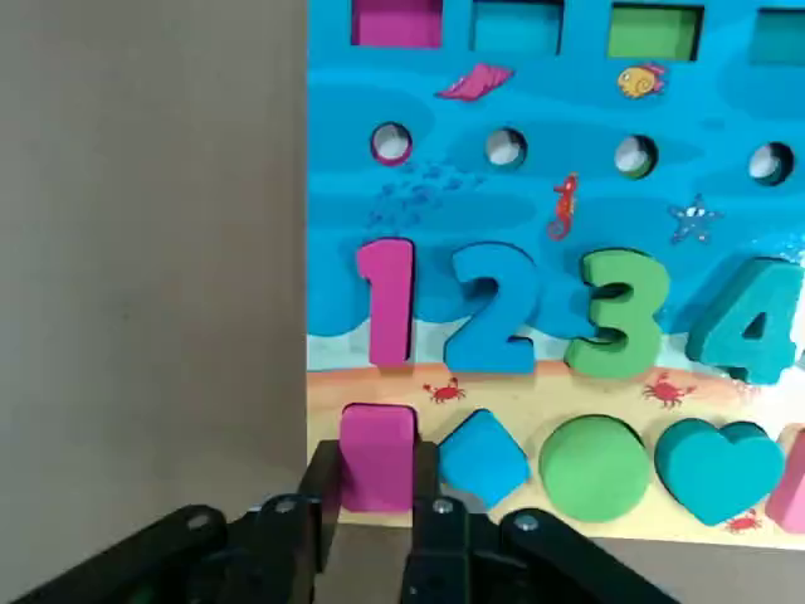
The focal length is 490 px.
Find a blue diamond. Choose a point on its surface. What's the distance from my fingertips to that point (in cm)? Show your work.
Where the fingertips would meet: pixel (378, 467), depth ≈ 15.6 cm
Blue diamond: pixel (483, 457), depth ≈ 15.2 cm
Ahead = object depth − fingertip depth = 15.2 − 15.6 = -0.4 cm
Right of the fingertips ≈ 3.3 cm
Down from the fingertips ≈ -0.4 cm
Straight-line distance = √(ahead² + right² + down²) = √((-0.4)² + 3.3² + (-0.4)²) = 3.3 cm
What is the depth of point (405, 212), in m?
0.14
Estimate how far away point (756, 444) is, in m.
0.15
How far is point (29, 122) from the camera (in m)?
0.15
